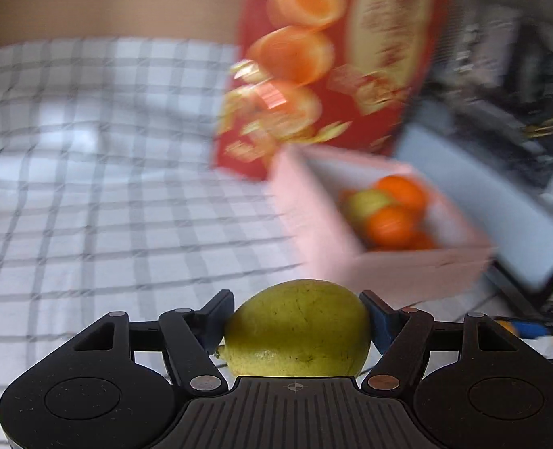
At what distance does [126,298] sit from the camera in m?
0.206

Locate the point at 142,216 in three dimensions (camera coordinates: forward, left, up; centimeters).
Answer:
(28.8, 13.7, 0.8)

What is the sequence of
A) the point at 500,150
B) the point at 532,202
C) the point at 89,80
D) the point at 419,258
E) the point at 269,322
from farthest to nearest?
the point at 500,150
the point at 89,80
the point at 532,202
the point at 419,258
the point at 269,322

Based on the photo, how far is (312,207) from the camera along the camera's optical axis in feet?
0.868

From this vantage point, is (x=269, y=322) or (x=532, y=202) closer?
(x=269, y=322)

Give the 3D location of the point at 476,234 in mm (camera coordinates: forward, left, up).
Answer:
(292, -230, -12)

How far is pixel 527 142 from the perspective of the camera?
0.312m

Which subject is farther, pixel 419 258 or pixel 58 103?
pixel 58 103

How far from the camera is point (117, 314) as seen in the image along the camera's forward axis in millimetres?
89

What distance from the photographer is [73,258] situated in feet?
0.714

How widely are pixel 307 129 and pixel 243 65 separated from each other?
0.115m

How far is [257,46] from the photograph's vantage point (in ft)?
1.027

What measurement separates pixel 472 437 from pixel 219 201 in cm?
33.0

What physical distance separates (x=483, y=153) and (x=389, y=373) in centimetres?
45.8

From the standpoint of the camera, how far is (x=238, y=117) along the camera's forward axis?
365 millimetres

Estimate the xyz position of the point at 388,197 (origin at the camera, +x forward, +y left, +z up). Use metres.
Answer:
(0.315, -0.123, 0.030)

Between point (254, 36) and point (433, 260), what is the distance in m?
0.310

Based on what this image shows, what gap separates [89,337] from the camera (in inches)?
2.89

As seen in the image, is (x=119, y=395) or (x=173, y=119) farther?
(x=173, y=119)

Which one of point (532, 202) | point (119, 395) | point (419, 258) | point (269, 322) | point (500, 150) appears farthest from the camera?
point (500, 150)

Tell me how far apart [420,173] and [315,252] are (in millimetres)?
272

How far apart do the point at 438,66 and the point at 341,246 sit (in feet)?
1.272

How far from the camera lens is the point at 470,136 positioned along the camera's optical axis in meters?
0.393
